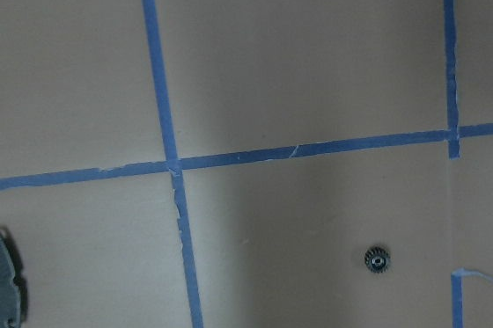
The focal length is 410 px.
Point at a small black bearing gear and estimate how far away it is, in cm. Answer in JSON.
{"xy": [376, 258], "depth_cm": 36.6}
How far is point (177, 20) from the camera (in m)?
0.330
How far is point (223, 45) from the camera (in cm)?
33.4
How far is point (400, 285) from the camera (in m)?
0.377
